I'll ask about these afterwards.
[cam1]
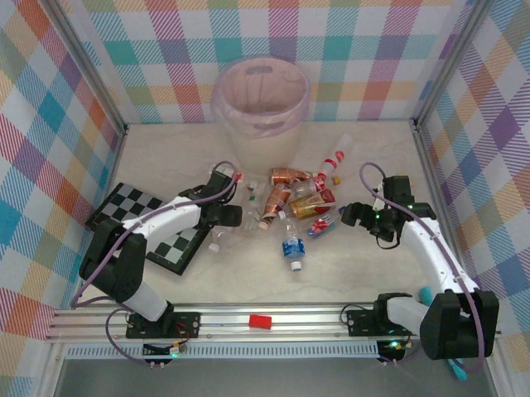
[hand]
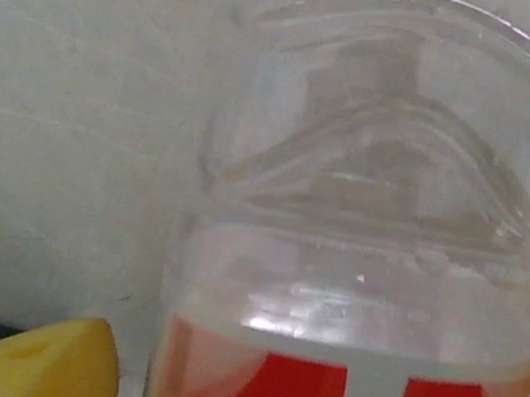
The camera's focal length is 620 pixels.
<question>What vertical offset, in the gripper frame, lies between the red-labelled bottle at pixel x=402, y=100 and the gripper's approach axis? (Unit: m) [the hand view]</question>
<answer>Up by 0.015 metres</answer>
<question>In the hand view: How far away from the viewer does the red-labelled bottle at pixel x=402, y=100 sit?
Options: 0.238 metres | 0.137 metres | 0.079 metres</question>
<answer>0.137 metres</answer>
